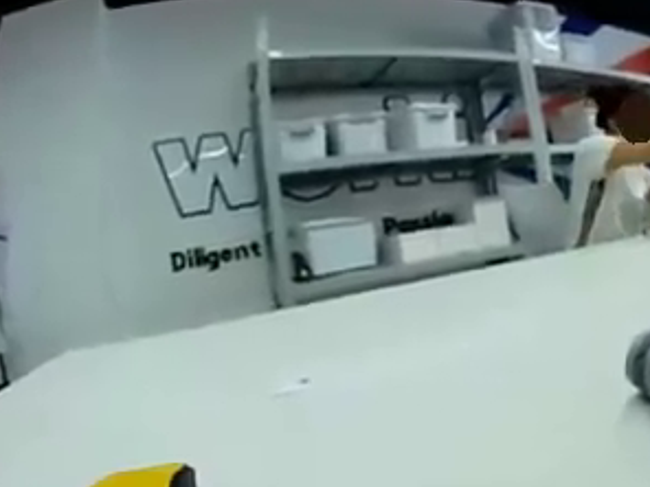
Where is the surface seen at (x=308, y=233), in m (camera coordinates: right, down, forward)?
(-0.084, -0.050, 2.351)

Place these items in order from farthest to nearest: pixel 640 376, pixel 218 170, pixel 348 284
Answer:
pixel 218 170 > pixel 348 284 > pixel 640 376

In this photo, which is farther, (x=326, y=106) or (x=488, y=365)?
(x=326, y=106)

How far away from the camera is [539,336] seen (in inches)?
16.44

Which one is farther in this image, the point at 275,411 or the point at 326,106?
the point at 326,106

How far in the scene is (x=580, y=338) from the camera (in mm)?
374

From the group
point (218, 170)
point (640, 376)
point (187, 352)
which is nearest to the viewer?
point (640, 376)

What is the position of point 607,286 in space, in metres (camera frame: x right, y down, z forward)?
(0.412, 0.062, 0.594)

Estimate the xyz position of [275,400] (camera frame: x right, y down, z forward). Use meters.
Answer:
(-0.048, 0.134, 0.391)

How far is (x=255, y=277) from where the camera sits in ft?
8.84

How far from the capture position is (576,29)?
340.7 cm

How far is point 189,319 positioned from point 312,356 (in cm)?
221.3

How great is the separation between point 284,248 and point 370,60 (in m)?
1.12

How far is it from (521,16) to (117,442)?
3074 mm

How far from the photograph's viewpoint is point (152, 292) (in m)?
2.53

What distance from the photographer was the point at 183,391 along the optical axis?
466 millimetres

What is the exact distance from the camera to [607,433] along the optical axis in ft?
0.65

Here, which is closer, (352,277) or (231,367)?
(231,367)

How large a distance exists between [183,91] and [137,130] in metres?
0.36

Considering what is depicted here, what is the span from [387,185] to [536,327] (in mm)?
2483

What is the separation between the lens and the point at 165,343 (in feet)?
2.62

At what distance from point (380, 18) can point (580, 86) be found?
1531 millimetres

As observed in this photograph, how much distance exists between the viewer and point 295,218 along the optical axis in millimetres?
2761
